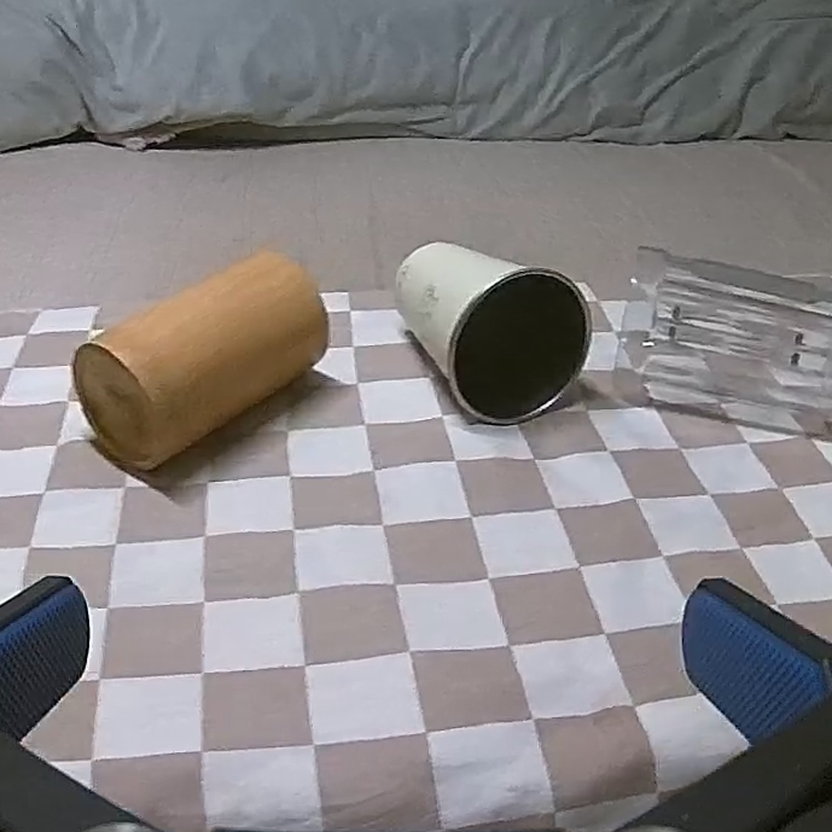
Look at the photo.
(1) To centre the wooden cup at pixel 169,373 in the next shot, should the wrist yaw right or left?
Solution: Left.
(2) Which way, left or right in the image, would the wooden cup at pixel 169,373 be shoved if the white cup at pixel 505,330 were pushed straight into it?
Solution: Left.
